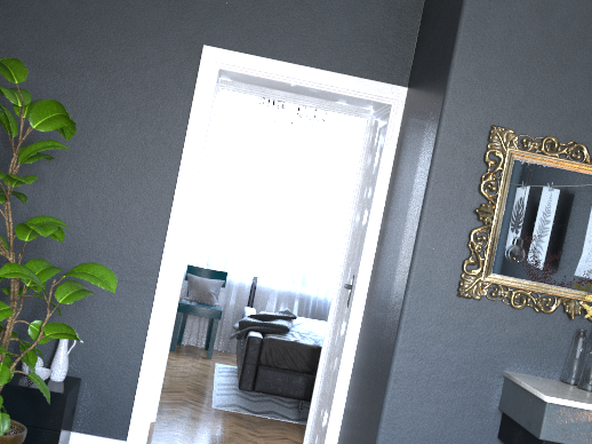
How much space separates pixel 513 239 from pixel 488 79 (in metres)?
0.72

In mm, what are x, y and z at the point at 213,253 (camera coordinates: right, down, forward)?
(-822, 313, 10056)

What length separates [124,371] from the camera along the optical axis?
5534mm

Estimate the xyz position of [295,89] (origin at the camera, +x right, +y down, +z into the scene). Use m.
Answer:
(0.00, -0.81, 6.26)

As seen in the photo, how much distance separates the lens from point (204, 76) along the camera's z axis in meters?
5.50

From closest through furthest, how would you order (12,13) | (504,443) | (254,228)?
(504,443)
(12,13)
(254,228)

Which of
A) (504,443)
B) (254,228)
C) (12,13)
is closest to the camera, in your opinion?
(504,443)

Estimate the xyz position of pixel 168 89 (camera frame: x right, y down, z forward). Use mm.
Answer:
(-692, -716, 5524)

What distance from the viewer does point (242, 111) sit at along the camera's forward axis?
1009 centimetres

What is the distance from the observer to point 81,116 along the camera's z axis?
550 cm

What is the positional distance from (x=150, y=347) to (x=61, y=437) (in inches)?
28.1

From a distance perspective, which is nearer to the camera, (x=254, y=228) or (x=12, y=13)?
(x=12, y=13)

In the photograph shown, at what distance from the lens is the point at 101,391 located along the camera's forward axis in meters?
5.53

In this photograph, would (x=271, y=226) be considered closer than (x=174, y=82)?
No

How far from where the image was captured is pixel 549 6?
4.50 m

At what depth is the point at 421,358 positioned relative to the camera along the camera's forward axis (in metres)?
4.49

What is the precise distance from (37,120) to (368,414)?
2.03 meters

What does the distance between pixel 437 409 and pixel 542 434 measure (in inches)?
26.3

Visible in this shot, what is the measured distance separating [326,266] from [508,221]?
5718 mm

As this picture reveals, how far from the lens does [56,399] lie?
4.99m

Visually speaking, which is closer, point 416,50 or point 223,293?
point 416,50

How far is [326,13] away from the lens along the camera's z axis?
219 inches

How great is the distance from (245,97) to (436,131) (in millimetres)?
5732
